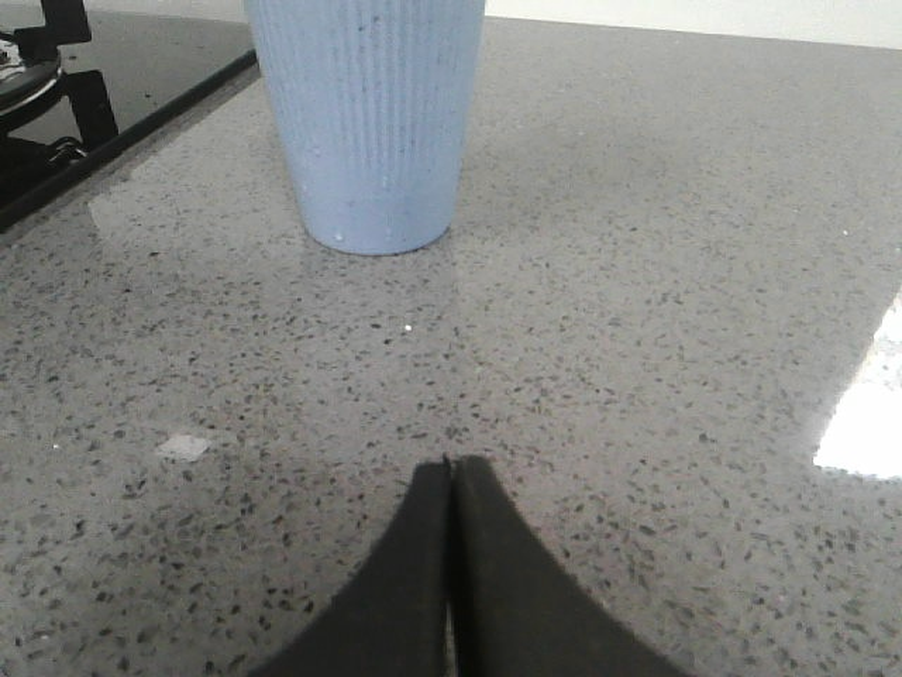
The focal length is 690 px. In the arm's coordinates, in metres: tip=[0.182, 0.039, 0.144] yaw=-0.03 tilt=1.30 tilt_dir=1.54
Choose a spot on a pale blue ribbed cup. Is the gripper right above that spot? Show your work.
Pale blue ribbed cup: at (368, 122)
Going straight down, the gripper lands at: (461, 622)
Offset right in the picture ≈ -0.024 m
Offset up in the picture ≈ 0.129 m
Picture right, in the arm's axes = (cos(yaw), sin(yaw)) = (cos(-0.03), sin(-0.03)) = (1.000, -0.030)
Picture up, in the arm's axes = (-sin(yaw), cos(yaw)) = (0.030, 1.000)
Move = offset right · picture right + offset up · picture up = -0.024 · (1.000, -0.030) + 0.129 · (0.030, 1.000) = (-0.020, 0.130) m
Target = tip + move = (0.182, 0.039) + (-0.020, 0.130) = (0.162, 0.169) m
Length of the move = √((-0.020)² + 0.130²) = 0.132 m
Lined up (within 0.02 m)? 0.132 ≥ 0.02, so no
